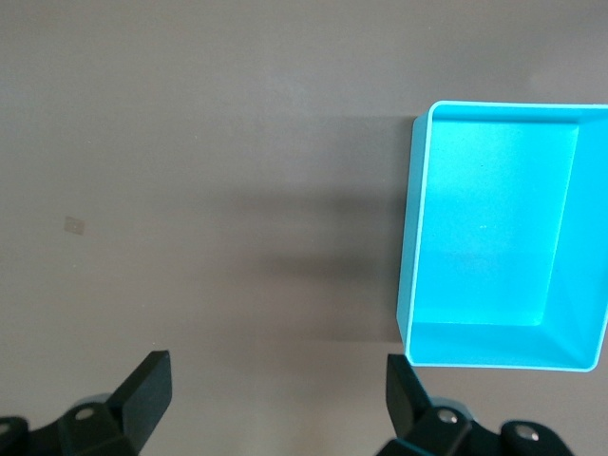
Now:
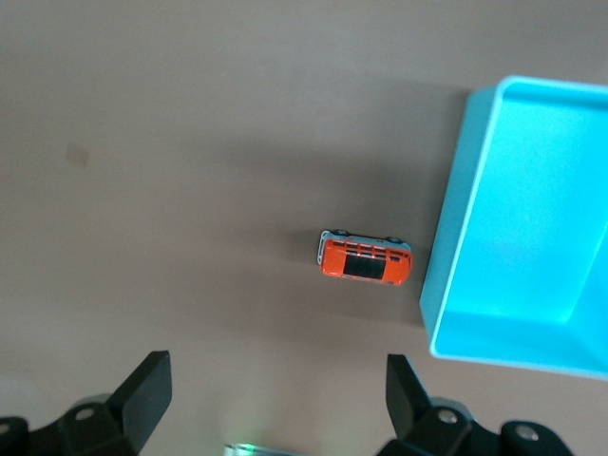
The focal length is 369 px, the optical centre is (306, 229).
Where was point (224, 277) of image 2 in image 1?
[220, 320]
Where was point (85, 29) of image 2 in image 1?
[75, 115]
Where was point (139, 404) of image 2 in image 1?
on the gripper
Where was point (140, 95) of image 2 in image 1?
[126, 164]
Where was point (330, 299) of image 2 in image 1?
[322, 329]
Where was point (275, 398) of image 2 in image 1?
[285, 435]
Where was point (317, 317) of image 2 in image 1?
[313, 348]
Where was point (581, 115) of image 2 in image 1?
[520, 129]
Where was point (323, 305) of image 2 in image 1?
[316, 335]
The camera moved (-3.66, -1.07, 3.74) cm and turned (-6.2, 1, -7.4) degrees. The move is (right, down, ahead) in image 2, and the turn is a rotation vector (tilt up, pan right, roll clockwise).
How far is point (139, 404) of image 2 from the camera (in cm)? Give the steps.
In image 1: it moves with the camera, so can't triangulate
Depth by eye ≈ 12.1 cm
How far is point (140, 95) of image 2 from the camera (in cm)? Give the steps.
In image 1: (126, 164)
Lens distortion: small
Corrected for the turn = (126, 164) rotated by (6.2, -1, 7.4) degrees = (125, 97)
Shift in x = 125 - 140 = -15 px
Pixels from centre = 125 - 306 = -181 px
Depth = (focal length × move right - pixels from centre × move ahead) / shift = (369 × (-3.66) - (-181) × 3.74) / (-15) = (-1350.54 - (-676.94)) / (-15) = -673.6 / (-15) = 44.9 cm
